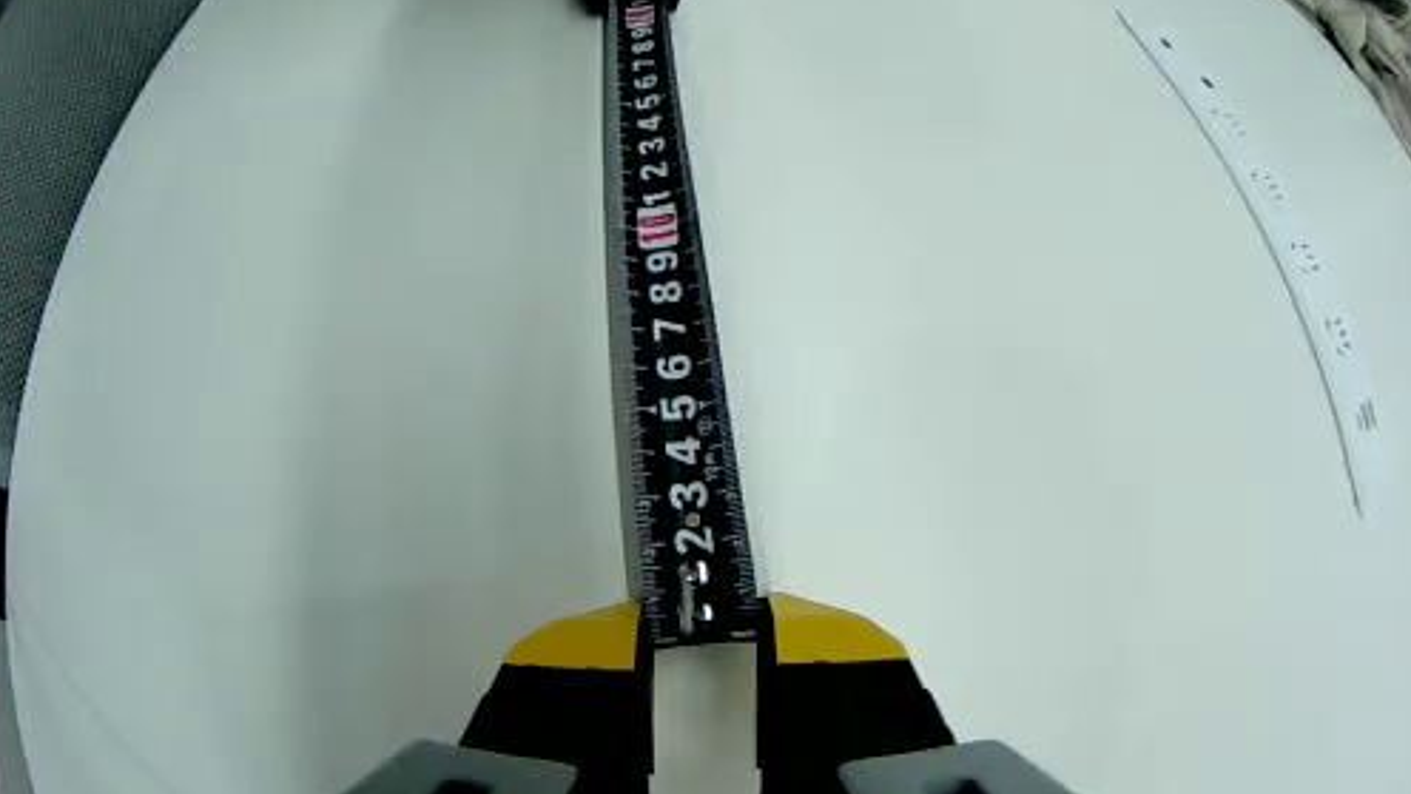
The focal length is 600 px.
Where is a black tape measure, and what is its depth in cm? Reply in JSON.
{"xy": [695, 573], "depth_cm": 11.6}
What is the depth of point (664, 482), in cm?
12.6
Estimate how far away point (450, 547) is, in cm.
12.9
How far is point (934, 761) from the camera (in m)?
0.05
